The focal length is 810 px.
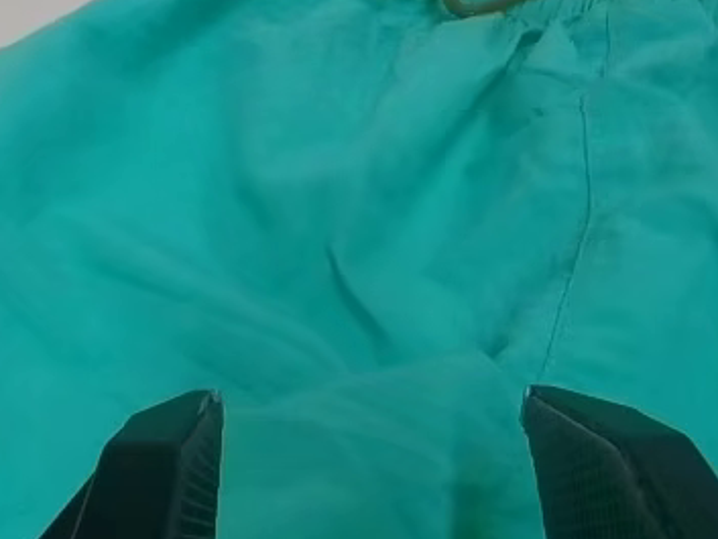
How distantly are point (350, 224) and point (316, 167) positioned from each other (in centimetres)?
2.1

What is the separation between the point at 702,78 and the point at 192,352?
152 mm

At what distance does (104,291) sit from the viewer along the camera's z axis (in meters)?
0.189

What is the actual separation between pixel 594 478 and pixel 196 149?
6.41 inches

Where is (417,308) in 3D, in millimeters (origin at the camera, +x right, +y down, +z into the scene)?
(13, 9, 183)

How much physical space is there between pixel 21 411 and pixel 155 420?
0.323ft

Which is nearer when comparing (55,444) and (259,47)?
(55,444)

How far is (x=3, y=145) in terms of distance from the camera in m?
0.209

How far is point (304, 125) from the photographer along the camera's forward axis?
0.727 feet

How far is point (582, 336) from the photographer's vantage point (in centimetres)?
17.2

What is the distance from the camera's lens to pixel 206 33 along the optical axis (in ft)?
0.803

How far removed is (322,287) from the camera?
189 millimetres

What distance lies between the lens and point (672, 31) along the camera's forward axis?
23.2 cm

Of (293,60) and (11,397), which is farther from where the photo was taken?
(293,60)

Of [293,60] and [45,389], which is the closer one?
[45,389]

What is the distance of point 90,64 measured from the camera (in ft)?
0.737

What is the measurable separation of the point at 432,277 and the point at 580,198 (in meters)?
0.041

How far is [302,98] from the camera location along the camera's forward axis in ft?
0.748

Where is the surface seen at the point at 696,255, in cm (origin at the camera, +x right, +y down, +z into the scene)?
(7.3, -0.3, 18.1)

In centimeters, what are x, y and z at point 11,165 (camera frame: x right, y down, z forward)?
(-9.0, -2.7, 20.7)

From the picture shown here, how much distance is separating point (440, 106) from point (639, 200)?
0.057 m
